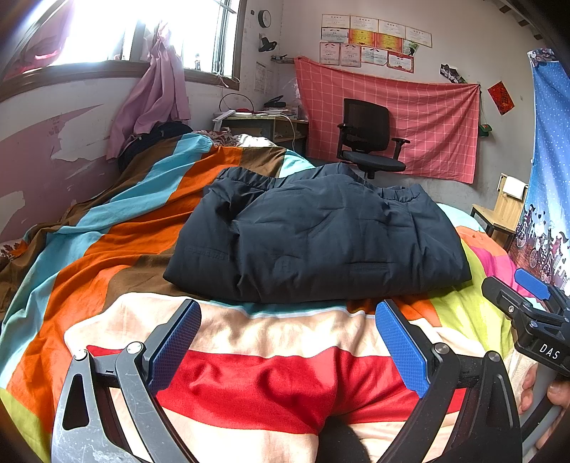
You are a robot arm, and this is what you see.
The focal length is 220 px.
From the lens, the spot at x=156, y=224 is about 407 mm away.
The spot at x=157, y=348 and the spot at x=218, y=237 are 222 mm apart.
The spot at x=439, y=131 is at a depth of 1506 mm.
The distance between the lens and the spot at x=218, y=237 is 280 mm.
